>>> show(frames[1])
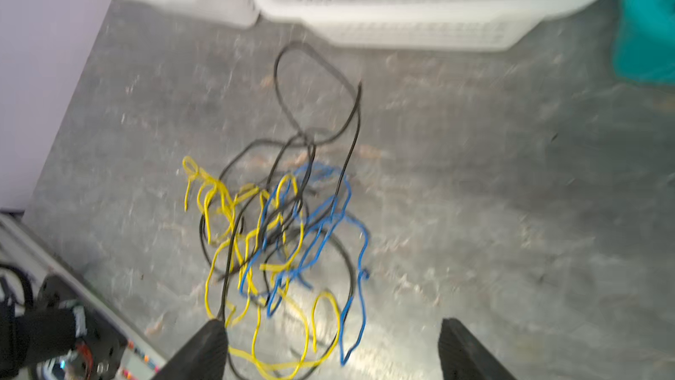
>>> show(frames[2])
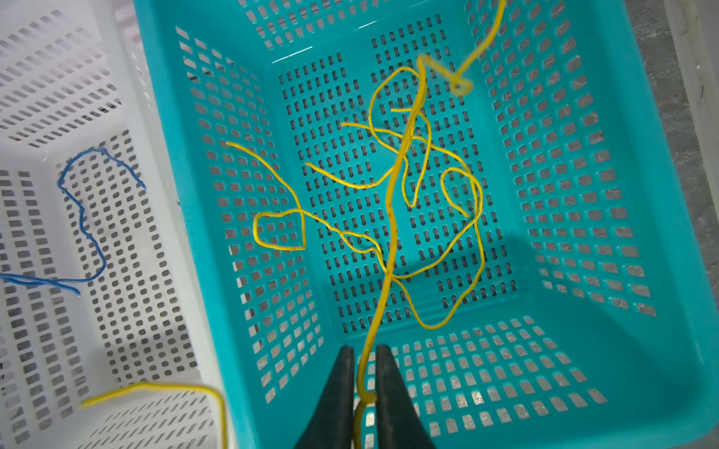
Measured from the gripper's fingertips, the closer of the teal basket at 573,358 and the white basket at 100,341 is the teal basket.
